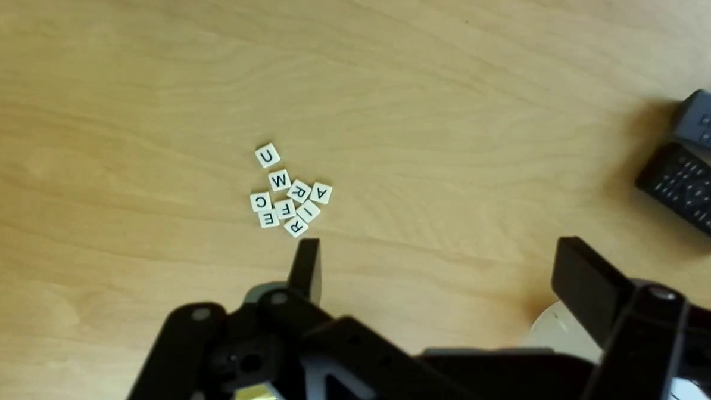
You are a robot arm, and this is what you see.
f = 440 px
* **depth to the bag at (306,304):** Not in frame
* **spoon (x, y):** No spoon in view
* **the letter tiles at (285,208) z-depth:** 44.2 cm
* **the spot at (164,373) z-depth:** 8.8 cm
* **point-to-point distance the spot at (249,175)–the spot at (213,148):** 4.2 cm
